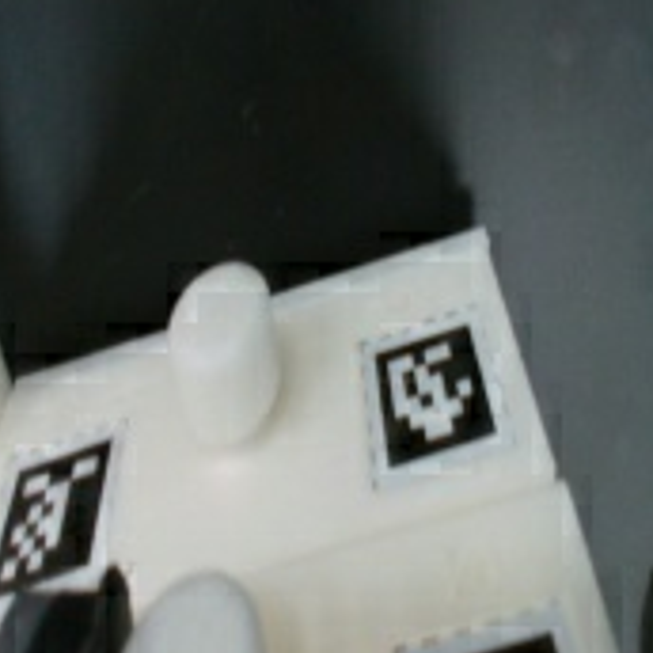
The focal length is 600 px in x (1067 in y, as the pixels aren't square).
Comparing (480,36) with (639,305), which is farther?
(639,305)

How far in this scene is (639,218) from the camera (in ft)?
0.466

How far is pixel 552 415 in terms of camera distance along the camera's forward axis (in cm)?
15.9

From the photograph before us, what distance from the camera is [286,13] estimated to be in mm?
123

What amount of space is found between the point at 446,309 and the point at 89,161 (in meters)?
0.078

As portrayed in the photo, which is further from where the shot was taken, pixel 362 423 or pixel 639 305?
pixel 639 305

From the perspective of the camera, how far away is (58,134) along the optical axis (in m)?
0.129

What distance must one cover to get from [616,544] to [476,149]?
0.290 feet

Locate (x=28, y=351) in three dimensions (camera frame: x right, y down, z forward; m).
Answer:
(-0.069, 0.003, 0.144)

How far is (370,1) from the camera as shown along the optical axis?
123 millimetres

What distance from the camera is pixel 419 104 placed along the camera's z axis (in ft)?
0.428

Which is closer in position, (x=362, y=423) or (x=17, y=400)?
(x=362, y=423)

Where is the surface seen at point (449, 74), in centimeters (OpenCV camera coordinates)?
(2.7, -3.1, 12.9)

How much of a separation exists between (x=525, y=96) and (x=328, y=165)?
4.5 centimetres

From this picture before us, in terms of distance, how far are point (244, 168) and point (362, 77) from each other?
28mm

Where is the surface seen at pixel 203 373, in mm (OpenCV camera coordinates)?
(-22, 5, 109)

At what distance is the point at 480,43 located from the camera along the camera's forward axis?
127 millimetres

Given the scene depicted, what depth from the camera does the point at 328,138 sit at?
132 mm

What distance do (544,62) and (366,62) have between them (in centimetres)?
3.9

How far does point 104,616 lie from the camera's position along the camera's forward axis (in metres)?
0.078

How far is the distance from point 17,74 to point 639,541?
0.576 ft
